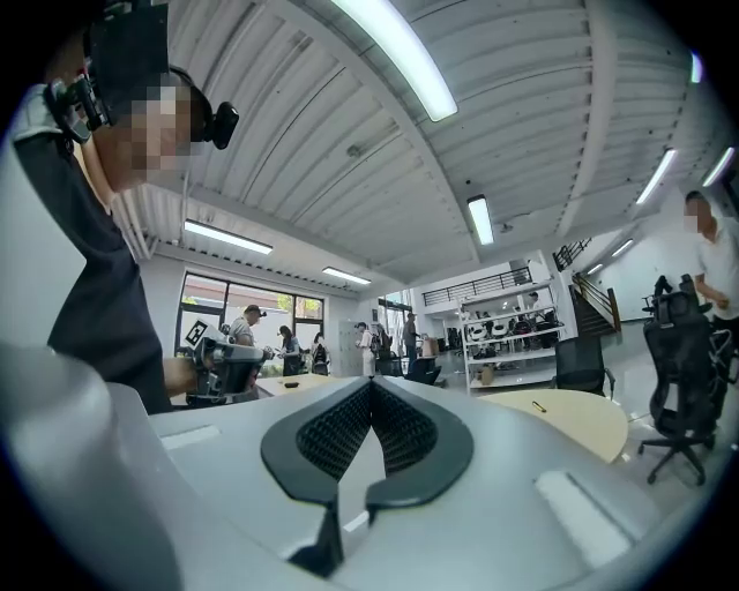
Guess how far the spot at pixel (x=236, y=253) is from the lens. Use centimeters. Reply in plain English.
Relative to the camera, the spot at pixel (x=236, y=253) sits at a depth of 279.4 cm.
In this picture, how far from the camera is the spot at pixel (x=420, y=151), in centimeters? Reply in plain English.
The distance between the lens and the spot at pixel (x=420, y=151) is 121.5 cm.
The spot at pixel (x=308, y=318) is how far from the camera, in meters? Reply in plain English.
Relative to the camera, the spot at pixel (x=308, y=318) sits at a depth of 4.681 m.
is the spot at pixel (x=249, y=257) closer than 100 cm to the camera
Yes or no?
no
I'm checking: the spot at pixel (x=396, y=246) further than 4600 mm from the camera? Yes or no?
no
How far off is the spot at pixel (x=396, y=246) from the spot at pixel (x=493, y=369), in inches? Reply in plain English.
The direct distance between the spot at pixel (x=493, y=369) and the spot at pixel (x=396, y=246) works out to 124.9 in.
